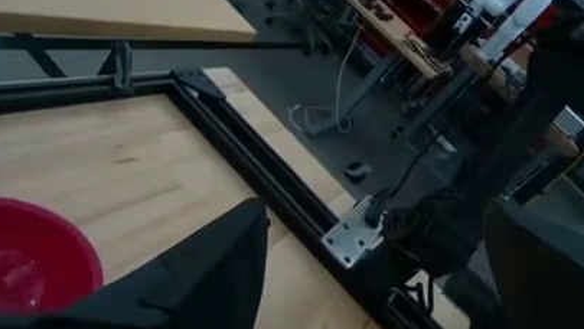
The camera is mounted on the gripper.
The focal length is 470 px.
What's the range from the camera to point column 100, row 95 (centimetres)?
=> It's 54.5 cm away.
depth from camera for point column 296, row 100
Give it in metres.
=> Depth: 2.904 m.
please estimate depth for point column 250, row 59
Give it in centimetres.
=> Somewhere near 293.6 cm.
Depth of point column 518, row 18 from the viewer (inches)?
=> It's 82.2 in away.
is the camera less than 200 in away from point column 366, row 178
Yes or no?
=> yes
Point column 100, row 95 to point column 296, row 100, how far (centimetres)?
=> Best guess: 239.4 cm.
